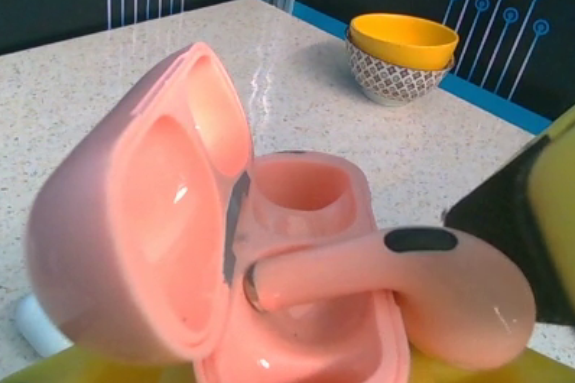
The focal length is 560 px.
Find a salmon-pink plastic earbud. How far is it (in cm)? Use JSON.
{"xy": [467, 302], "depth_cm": 5.9}
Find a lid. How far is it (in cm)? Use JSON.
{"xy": [184, 152], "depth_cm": 7.1}
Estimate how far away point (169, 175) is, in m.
0.07
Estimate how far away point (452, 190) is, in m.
0.49
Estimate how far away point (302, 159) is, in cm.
9.8
